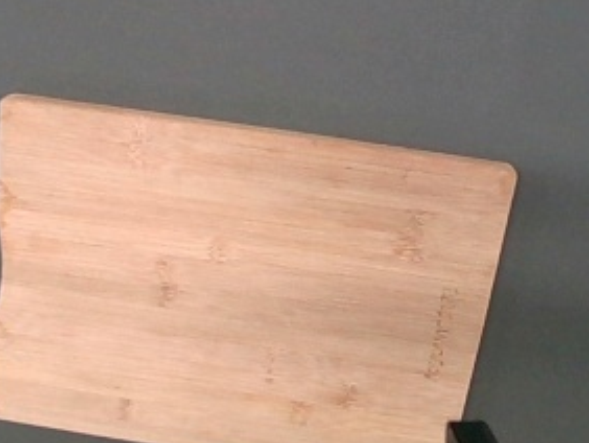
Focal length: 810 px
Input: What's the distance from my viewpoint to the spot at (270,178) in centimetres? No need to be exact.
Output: 52 centimetres
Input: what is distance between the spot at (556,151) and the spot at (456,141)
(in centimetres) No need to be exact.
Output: 6 centimetres
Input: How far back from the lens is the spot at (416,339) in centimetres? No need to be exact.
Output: 55 centimetres
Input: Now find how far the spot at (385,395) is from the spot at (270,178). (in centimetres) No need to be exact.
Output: 17 centimetres
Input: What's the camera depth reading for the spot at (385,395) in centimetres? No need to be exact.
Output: 57 centimetres
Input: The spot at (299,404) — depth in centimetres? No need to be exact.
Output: 57 centimetres
